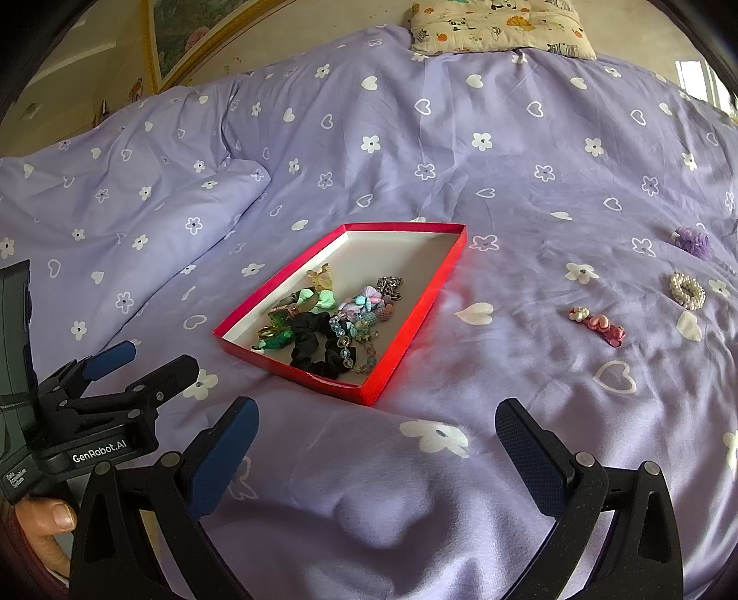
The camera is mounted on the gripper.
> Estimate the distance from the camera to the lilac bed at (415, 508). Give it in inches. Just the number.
4.2
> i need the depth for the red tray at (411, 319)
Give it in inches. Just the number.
9.3
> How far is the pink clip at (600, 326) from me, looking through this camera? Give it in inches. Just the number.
7.3
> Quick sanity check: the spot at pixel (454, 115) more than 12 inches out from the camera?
Yes
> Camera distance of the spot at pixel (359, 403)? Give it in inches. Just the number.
7.6
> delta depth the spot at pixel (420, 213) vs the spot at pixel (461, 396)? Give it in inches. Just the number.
11.6
